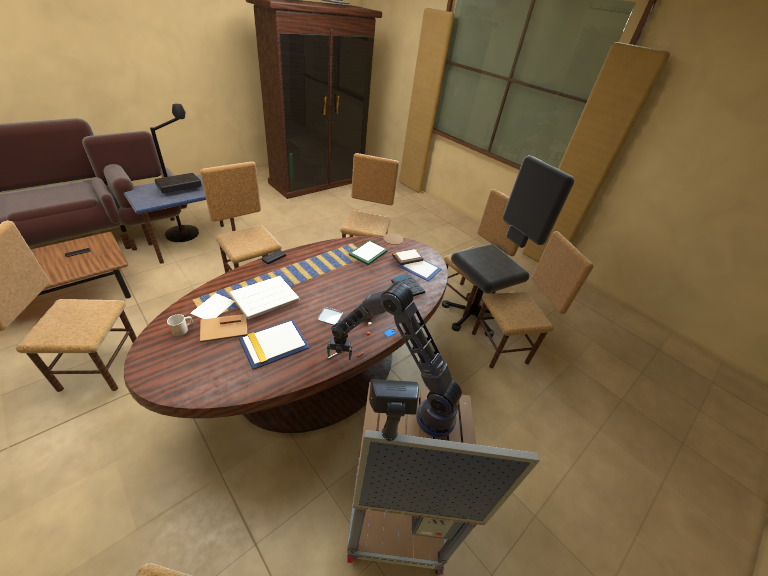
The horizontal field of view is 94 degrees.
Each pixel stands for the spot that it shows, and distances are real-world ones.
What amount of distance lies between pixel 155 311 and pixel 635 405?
4.325 metres

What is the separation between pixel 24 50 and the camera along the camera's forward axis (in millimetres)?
3613

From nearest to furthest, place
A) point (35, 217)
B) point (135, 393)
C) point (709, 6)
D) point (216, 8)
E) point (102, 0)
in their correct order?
point (135, 393) → point (709, 6) → point (35, 217) → point (102, 0) → point (216, 8)

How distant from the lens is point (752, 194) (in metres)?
3.054

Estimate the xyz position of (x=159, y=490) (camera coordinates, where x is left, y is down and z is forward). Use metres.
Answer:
(1.370, 1.236, 2.199)

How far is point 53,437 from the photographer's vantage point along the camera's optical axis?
236.2 cm

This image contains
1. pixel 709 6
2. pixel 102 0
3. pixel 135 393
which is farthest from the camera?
pixel 102 0

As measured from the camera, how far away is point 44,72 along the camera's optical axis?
378.3 centimetres

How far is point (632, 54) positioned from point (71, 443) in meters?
5.318

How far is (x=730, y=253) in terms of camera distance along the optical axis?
3.296m

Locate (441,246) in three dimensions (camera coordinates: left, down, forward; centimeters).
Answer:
(-74.9, -54.1, 469.1)

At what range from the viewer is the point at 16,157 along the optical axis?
3399 mm

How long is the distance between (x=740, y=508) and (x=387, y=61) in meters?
6.348

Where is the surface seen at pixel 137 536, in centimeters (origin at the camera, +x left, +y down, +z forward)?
(137.8, 139.0, 201.4)

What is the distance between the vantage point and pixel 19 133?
3.329 meters

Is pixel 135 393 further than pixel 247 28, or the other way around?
pixel 247 28

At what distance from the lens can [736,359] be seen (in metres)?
3.541

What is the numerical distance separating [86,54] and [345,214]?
10.780 feet

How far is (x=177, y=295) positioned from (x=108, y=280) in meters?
0.720

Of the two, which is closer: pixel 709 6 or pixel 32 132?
pixel 709 6

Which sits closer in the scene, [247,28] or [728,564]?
[728,564]

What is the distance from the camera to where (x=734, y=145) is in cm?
303.3

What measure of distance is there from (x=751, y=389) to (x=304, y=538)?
4.157 metres
